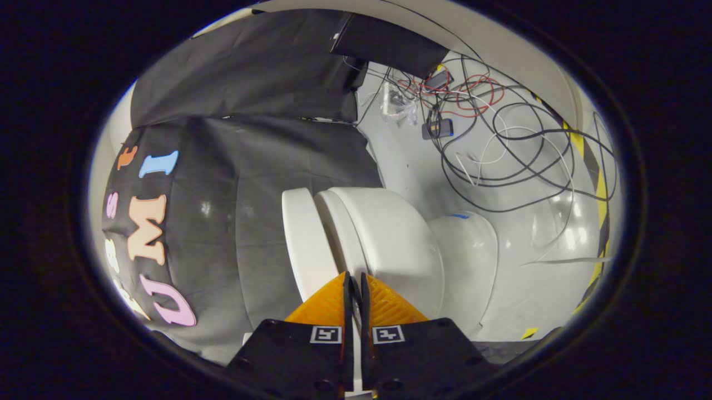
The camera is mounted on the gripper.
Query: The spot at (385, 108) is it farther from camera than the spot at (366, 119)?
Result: No
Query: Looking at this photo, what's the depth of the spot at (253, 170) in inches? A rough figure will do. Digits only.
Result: 28
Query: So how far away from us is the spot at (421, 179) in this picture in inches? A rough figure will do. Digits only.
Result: 21
